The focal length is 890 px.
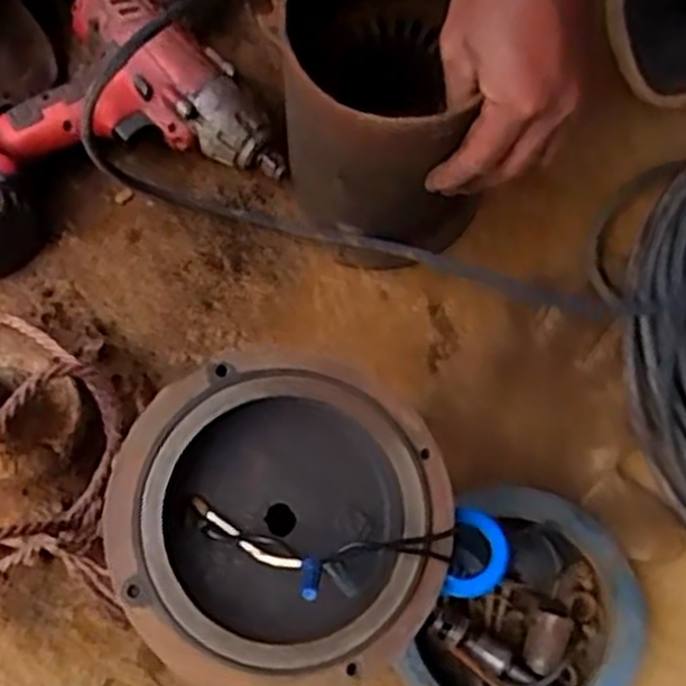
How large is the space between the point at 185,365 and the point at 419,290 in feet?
0.577

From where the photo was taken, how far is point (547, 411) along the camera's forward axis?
0.616 metres

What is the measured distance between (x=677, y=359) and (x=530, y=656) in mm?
208

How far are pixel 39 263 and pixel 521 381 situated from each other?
356 mm

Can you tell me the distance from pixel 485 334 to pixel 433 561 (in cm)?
25.5

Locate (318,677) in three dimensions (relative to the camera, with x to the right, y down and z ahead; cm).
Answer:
(-1.1, 14.7, 38.7)

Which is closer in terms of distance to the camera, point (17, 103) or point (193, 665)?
point (193, 665)

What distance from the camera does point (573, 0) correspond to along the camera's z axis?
1.489 ft

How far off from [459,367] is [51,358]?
0.275m

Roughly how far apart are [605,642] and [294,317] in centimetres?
29.9

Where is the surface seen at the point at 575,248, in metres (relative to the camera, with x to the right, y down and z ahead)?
(0.167, -0.068, 0.651)

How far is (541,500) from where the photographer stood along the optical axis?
569 mm

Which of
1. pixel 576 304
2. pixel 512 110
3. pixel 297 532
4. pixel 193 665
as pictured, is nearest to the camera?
pixel 193 665

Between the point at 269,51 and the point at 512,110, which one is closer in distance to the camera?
the point at 512,110

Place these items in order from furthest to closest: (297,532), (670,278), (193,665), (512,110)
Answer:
(670,278), (512,110), (297,532), (193,665)

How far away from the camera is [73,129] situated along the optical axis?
0.625m

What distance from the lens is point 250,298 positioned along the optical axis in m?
0.639

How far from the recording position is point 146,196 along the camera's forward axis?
0.651 meters

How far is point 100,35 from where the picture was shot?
63.8cm

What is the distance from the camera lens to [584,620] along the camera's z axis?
567mm

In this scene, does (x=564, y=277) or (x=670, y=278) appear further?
(x=564, y=277)

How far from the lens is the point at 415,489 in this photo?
41.1 cm

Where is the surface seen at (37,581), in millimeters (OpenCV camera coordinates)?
(-205, 160, 586)
